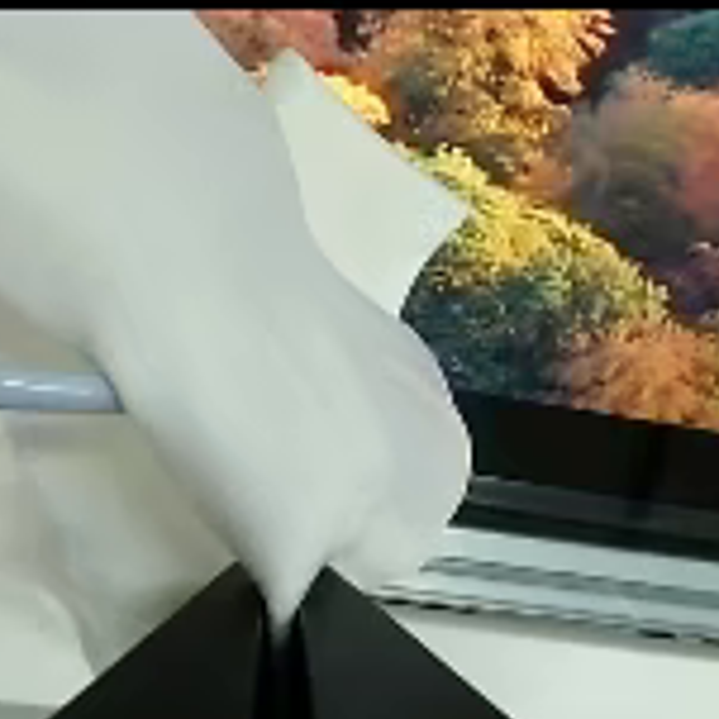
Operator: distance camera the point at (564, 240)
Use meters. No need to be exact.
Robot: 0.46
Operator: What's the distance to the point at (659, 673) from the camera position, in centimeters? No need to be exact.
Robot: 52
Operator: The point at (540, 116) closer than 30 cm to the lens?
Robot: no
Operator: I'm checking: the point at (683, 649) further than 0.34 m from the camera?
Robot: yes
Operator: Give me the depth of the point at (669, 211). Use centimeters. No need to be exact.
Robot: 47
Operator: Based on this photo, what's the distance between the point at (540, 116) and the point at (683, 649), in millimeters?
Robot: 257
